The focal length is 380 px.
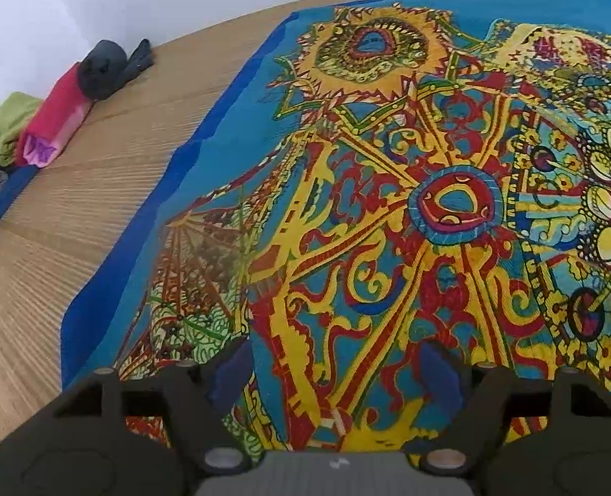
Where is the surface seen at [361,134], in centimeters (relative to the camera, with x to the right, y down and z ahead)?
(3.9, -8.2, 26.2)

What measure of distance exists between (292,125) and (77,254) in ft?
0.847

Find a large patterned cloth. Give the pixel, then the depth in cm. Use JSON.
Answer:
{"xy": [438, 181], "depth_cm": 21.1}

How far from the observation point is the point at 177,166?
1.145 ft

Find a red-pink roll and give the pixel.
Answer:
(56, 119)

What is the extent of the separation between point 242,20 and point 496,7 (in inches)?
20.11

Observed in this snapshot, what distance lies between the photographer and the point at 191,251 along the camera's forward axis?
0.835ft

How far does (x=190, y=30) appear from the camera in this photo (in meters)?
0.747

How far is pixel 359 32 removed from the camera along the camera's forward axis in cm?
37.6

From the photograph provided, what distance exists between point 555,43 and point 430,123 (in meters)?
0.174

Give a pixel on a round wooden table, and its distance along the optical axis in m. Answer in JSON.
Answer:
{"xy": [82, 211], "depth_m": 0.404}

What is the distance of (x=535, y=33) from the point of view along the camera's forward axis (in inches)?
10.69

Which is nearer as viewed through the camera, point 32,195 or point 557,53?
point 557,53

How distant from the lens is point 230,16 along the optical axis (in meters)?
0.685

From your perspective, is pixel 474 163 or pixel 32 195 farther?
pixel 32 195

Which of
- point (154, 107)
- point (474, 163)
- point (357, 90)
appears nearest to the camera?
point (474, 163)

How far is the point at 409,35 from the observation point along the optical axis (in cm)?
33.3

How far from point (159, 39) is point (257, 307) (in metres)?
0.876

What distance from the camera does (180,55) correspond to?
2.176 feet

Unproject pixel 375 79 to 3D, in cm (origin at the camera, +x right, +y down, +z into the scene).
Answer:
(5.9, -14.8, 30.3)
